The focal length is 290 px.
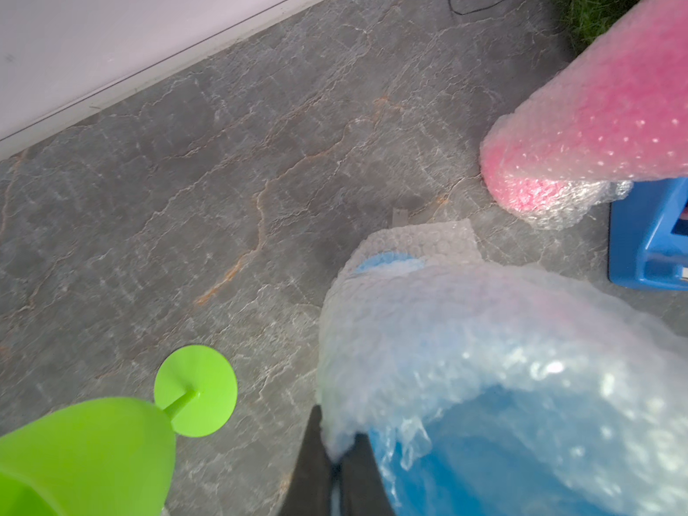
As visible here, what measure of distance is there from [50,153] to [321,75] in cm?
26.7

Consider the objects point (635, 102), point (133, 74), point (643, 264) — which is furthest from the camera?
point (133, 74)

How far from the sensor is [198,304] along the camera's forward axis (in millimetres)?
261

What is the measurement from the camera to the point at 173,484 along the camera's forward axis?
0.833 feet

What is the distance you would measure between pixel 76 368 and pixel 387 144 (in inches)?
13.52

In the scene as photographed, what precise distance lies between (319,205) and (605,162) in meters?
0.191

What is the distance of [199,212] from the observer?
264 mm

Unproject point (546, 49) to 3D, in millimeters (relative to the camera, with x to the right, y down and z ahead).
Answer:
(184, -179, 278)

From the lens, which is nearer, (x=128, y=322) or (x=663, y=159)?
(x=663, y=159)

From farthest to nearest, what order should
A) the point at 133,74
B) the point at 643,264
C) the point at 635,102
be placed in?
the point at 133,74
the point at 643,264
the point at 635,102

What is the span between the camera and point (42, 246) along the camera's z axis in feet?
0.848

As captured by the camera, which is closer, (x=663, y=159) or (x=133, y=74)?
(x=663, y=159)

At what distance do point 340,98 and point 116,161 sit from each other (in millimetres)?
218

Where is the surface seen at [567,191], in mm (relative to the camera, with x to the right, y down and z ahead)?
(178, -50, 247)

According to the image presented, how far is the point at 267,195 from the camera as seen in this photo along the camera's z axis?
26.6 centimetres

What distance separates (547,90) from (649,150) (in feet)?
0.221

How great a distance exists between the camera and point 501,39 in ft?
0.909

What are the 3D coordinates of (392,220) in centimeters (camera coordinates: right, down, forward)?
(4.2, -3.2, 26.7)

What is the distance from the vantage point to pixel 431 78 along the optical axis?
0.899 ft

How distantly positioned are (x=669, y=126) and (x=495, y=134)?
126mm

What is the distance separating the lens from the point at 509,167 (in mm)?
231

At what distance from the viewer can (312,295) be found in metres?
0.264

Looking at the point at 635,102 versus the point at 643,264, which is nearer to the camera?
the point at 635,102
